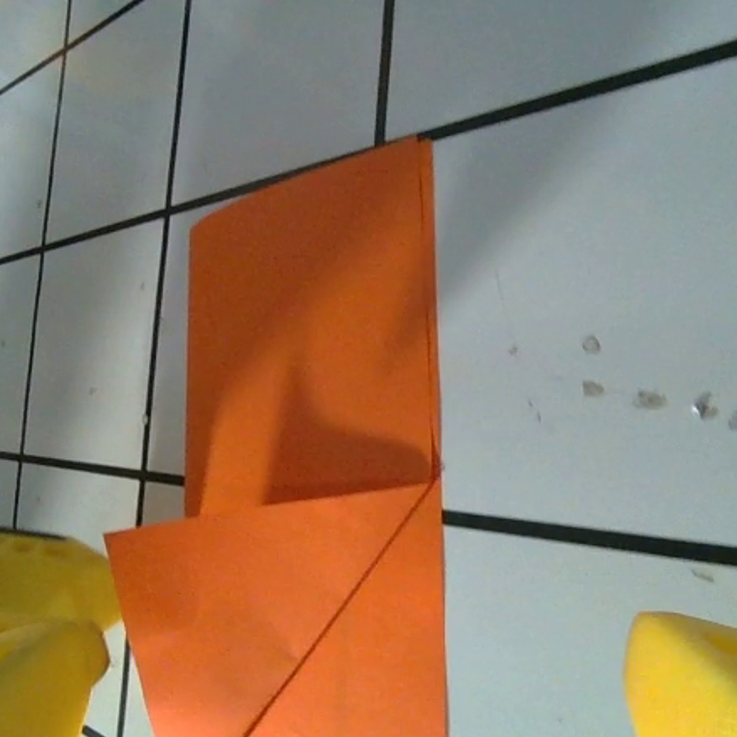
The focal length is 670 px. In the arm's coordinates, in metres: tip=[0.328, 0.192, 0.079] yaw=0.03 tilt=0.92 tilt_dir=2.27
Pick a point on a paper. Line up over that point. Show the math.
Paper: at (321, 386)
Where the gripper would land: (548, 613)
Gap right in the picture ≈ -0.062 m
Gap up in the picture ≈ 0.061 m
Picture right, in the arm's axes = (cos(yaw), sin(yaw)) = (cos(0.03), sin(0.03)) = (1.000, 0.030)
Picture up, in the arm's axes = (-sin(yaw), cos(yaw)) = (-0.030, 1.000)
Move = gap right × picture right + gap up × picture up = -0.062 × (1.000, 0.030) + 0.061 × (-0.030, 1.000) = (-0.064, 0.059) m
Target = tip + move = (0.328, 0.192) + (-0.064, 0.059) = (0.264, 0.251) m
Distance to move = √((-0.064)² + 0.059²) = 0.087 m
Lined up to begin with (within 0.02 m)? 0.087 ≥ 0.02, so no
